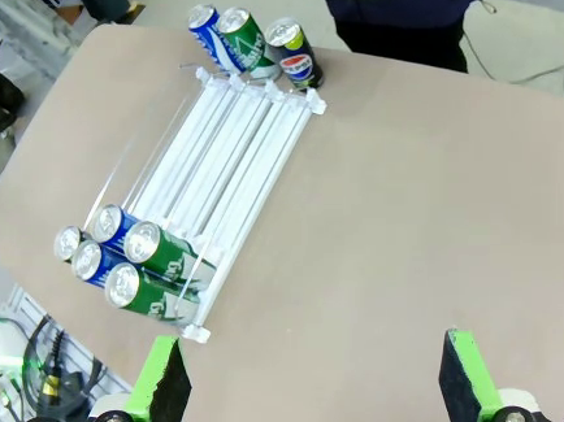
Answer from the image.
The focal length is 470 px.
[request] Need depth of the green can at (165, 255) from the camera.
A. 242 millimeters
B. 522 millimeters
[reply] B. 522 millimeters
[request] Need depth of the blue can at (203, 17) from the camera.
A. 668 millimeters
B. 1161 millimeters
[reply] A. 668 millimeters
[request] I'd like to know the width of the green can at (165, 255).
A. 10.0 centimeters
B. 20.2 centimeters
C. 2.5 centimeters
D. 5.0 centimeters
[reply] D. 5.0 centimeters
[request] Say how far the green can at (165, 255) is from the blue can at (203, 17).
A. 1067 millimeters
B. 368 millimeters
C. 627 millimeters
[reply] B. 368 millimeters
